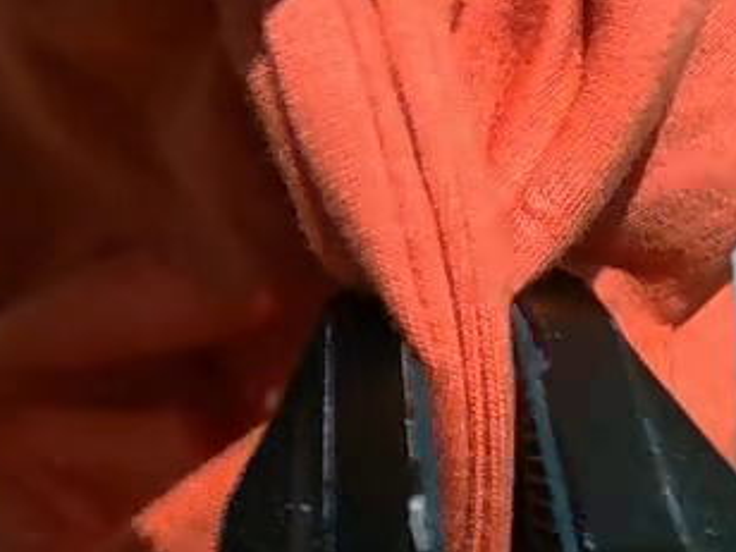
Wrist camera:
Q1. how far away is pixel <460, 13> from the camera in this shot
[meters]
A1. approximately 0.102 m

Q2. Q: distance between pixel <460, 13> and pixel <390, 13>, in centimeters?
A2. approximately 1.0 cm

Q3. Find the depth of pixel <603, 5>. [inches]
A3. approximately 4.0 in

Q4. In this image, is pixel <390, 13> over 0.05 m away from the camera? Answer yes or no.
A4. yes

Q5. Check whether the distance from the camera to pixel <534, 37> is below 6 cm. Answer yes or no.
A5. no

